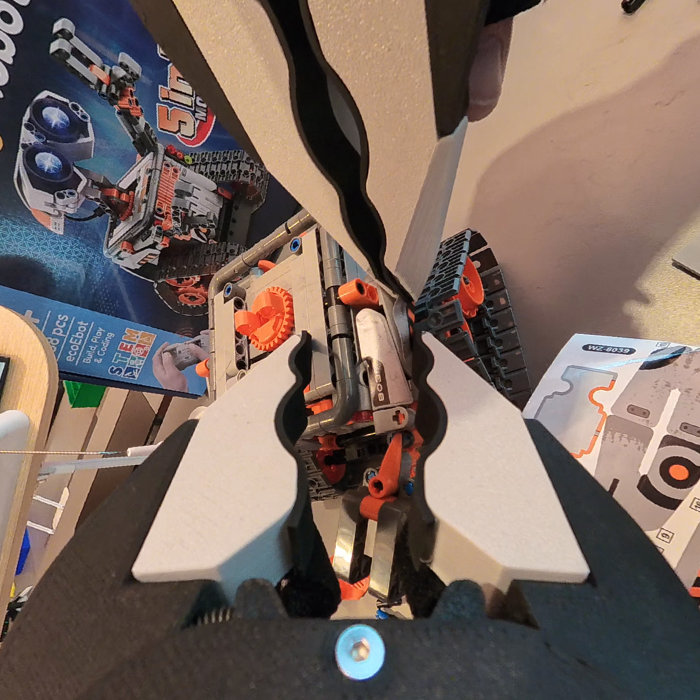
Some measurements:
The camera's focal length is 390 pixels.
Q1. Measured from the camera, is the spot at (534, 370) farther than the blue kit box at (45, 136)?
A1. Nope.

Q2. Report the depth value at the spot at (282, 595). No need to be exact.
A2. 5 inches.

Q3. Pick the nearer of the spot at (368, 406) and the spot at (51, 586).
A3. The spot at (51, 586).

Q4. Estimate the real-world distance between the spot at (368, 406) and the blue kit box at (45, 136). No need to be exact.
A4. 11 inches.

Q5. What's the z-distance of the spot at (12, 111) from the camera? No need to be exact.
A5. 10 inches.

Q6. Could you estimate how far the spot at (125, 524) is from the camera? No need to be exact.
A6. 3 inches.

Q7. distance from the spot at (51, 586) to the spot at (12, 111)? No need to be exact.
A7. 12 inches.

